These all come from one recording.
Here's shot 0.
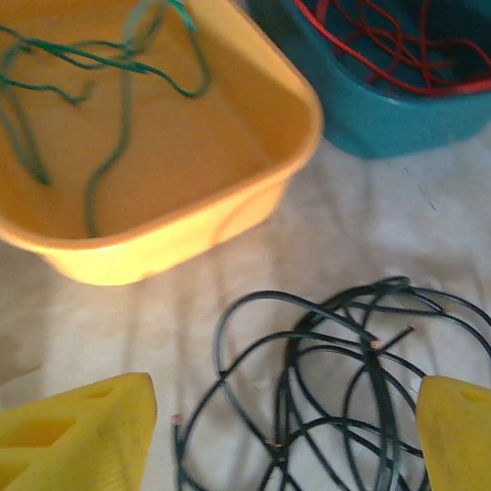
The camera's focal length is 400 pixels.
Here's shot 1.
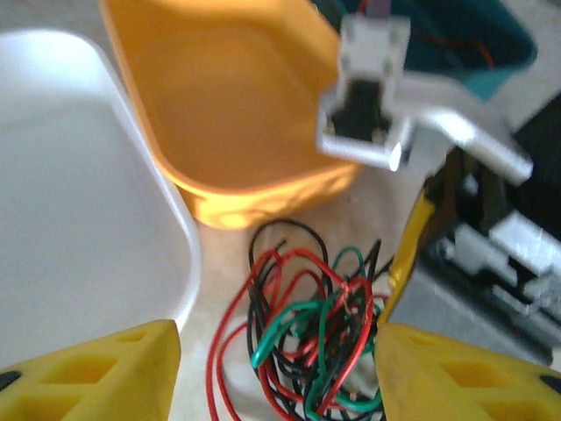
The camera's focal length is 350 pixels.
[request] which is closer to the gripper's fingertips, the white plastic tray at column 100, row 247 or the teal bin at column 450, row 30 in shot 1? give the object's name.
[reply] white plastic tray
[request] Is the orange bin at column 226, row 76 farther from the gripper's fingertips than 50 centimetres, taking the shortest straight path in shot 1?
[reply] No
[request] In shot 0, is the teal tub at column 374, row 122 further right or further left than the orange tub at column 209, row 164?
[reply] right
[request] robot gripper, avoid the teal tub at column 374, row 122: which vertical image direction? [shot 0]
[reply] down
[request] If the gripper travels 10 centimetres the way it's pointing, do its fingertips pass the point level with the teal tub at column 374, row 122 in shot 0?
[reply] No
